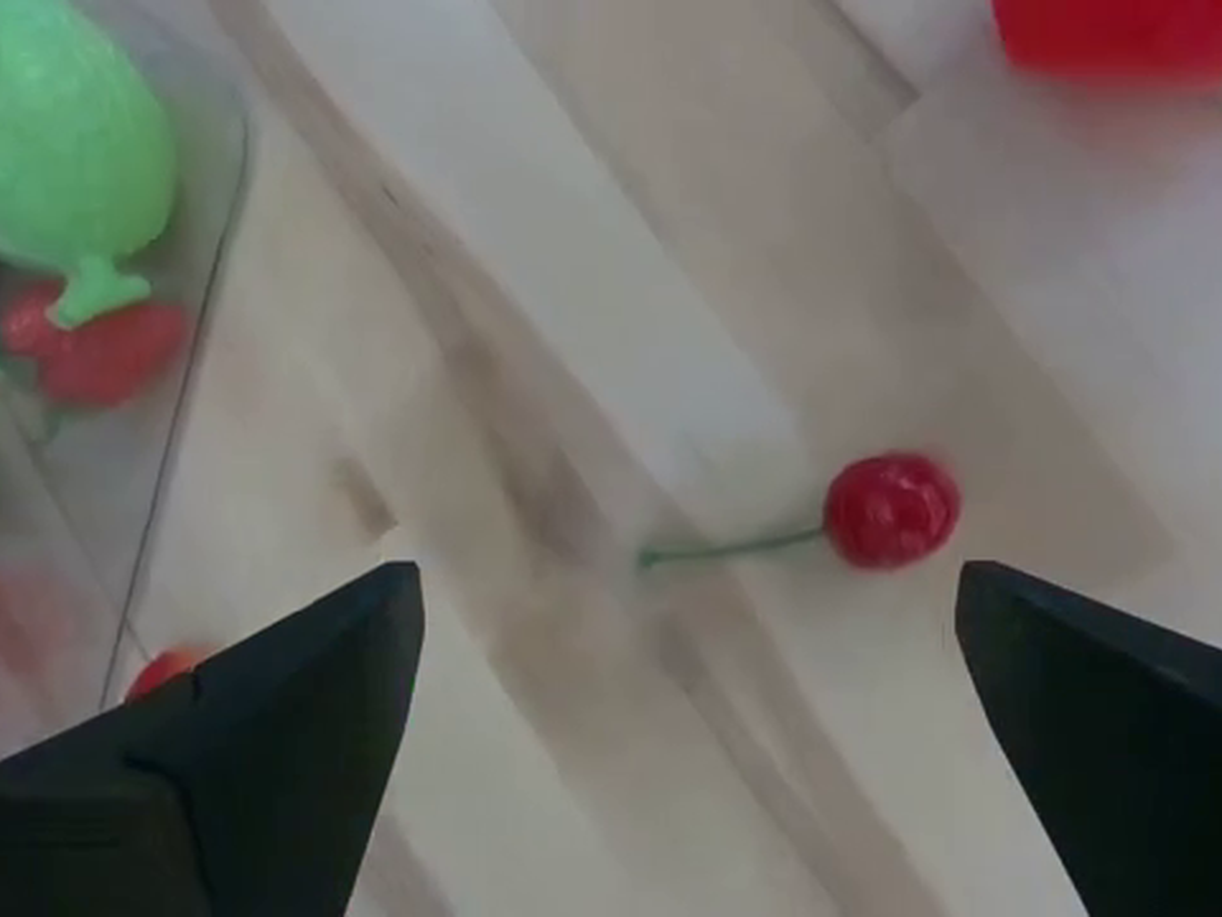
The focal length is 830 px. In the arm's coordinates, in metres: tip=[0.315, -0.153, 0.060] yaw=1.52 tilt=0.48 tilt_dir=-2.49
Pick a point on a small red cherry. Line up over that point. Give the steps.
Small red cherry: pixel (889, 510)
Where the gripper would land: (789, 544)
Gap right in the picture: about 0.021 m
Gap up in the picture: about 0.008 m
Picture right, in the arm's axes = (cos(yaw), sin(yaw)) = (cos(1.52), sin(1.52)) = (0.051, 0.999)
Picture up, in the arm's axes = (-sin(yaw), cos(yaw)) = (-0.999, 0.051)
Move = gap right * picture right + gap up * picture up = 0.021 * (0.051, 0.999) + 0.008 * (-0.999, 0.051) = (-0.007, 0.021) m
Goal = tip + move = (0.315, -0.153) + (-0.007, 0.021) = (0.308, -0.132) m
Length of the move = sqrt((-0.007)^2 + 0.021^2) = 0.022 m
Lined up already (within 0.02 m)? 0.022 >= 0.02, so no
